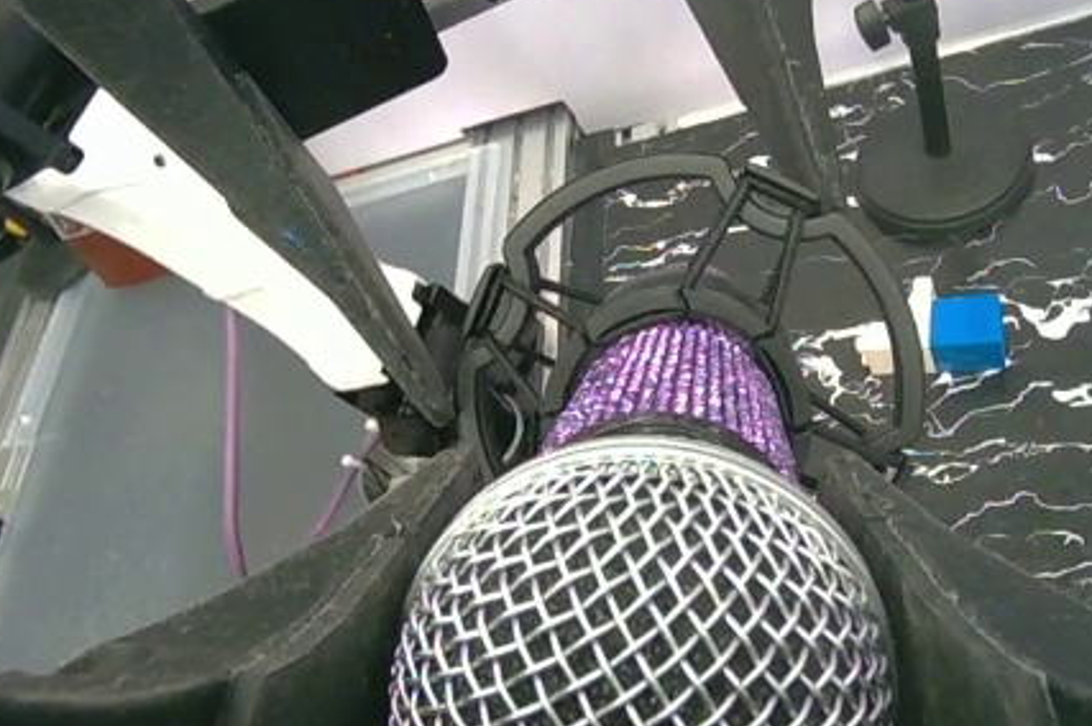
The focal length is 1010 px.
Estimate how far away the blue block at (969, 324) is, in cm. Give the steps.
Actual span ≈ 4.5 cm
Edges: (969, 295), (969, 371)
Apparent span = 371 - 295 = 76 px
Distance = focal length * actual span / apparent span = 1010 * 4.5 / 76 = 59.8 cm
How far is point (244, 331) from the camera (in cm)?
84.3
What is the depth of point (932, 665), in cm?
9.1
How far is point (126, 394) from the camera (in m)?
0.85
